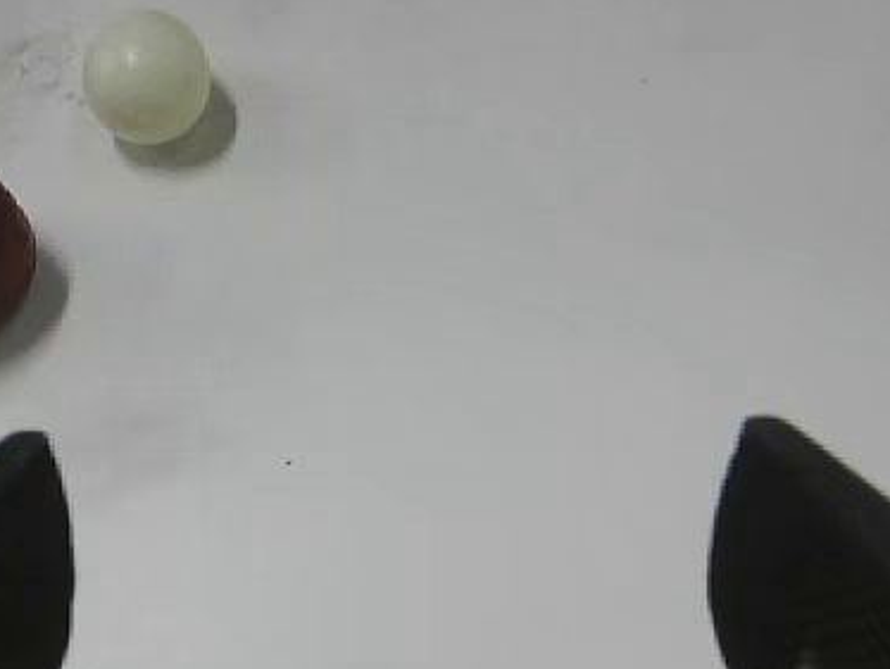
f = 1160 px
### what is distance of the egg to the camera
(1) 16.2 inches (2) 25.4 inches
1

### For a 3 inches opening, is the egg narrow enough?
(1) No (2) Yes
2

